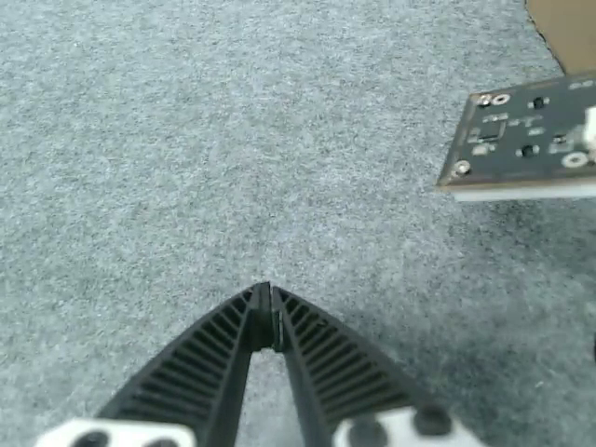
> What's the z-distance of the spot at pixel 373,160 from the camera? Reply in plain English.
About 0.246 m from the camera.
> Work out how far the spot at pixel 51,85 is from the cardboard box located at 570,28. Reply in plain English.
Estimated: 0.360 m.
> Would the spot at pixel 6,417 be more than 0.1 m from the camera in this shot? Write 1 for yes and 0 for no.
1
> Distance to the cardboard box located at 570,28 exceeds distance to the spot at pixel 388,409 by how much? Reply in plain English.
Something like 0.175 m.
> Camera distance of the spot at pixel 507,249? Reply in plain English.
That's 0.205 m.
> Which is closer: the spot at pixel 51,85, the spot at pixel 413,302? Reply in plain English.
The spot at pixel 413,302 is closer to the camera.
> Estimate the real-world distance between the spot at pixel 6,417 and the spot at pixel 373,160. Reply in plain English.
I get 0.222 m.
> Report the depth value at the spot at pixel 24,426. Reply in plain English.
Estimated at 0.182 m.
